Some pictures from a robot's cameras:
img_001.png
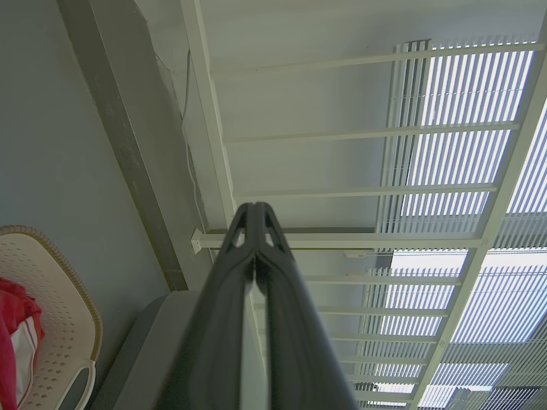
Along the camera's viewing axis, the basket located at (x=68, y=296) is 41 cm out.
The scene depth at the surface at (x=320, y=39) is 78 cm.
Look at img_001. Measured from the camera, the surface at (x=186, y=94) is 90 cm away.
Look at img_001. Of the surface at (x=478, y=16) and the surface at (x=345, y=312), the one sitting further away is the surface at (x=345, y=312).
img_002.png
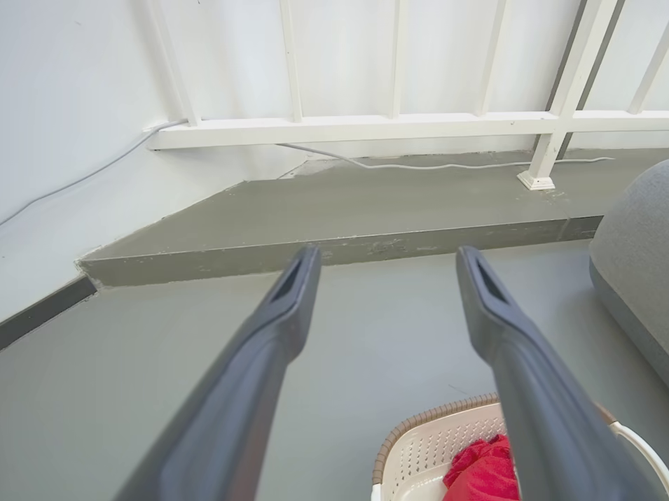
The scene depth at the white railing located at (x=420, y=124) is 67 cm.
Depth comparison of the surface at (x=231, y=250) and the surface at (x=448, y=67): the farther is the surface at (x=448, y=67).
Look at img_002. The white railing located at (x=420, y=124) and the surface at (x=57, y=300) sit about 75 cm from each other.
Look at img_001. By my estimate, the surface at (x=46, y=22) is 47 cm from the camera.
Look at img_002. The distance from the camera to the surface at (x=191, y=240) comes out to 70 cm.
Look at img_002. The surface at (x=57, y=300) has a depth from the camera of 67 cm.
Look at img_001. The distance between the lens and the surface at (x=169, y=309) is 70 cm.
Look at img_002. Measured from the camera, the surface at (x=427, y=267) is 72 cm away.
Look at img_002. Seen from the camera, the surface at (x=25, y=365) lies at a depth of 60 cm.
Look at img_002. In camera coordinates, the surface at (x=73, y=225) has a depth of 63 cm.
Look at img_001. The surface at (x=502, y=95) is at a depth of 76 cm.
